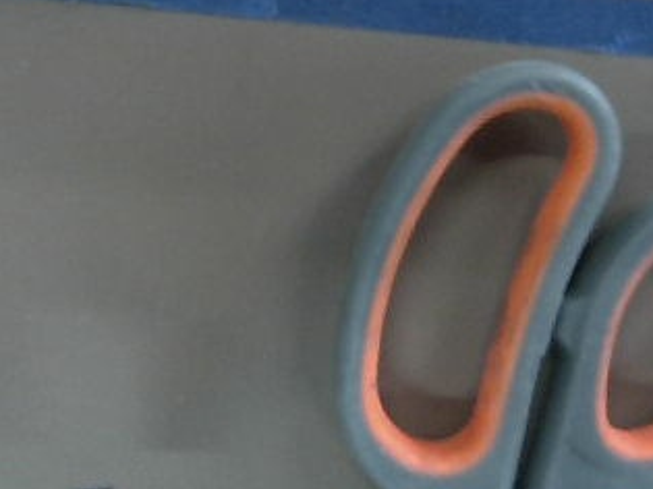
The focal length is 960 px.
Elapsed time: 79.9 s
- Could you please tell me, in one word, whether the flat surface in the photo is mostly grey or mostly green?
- Grey
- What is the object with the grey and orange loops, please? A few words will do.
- A pair of scissors
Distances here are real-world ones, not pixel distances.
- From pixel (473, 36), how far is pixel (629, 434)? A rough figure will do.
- Roughly 3 inches in a straight line.
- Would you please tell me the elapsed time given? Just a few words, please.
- 79.9 s
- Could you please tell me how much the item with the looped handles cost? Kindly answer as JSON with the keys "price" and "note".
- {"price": null, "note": "The price can't be told from the photo."}
